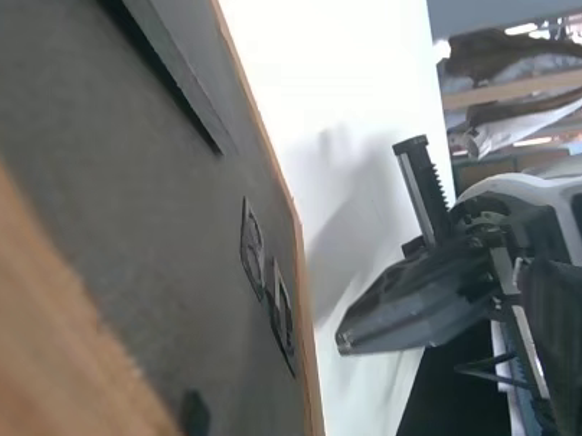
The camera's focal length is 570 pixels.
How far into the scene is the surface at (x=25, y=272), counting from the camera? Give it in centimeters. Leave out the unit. 9
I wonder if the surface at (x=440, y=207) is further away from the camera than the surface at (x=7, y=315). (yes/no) yes
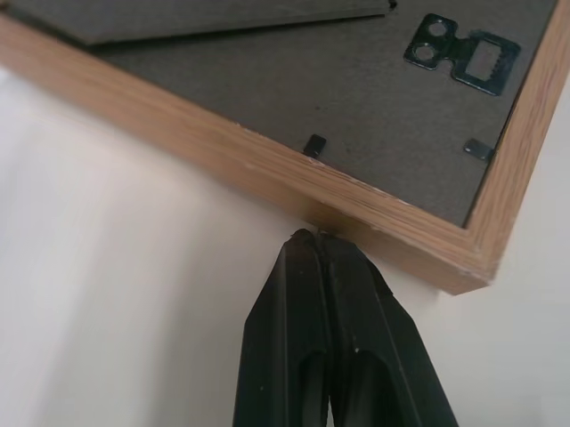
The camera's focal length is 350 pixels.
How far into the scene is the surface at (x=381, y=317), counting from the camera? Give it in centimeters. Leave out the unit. 6
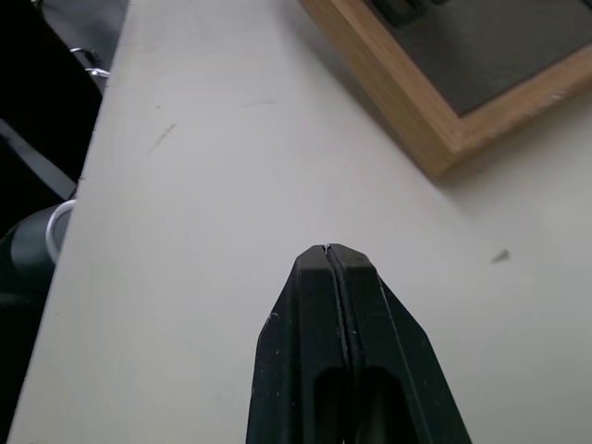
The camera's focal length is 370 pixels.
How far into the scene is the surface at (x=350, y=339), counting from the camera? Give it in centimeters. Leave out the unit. 6
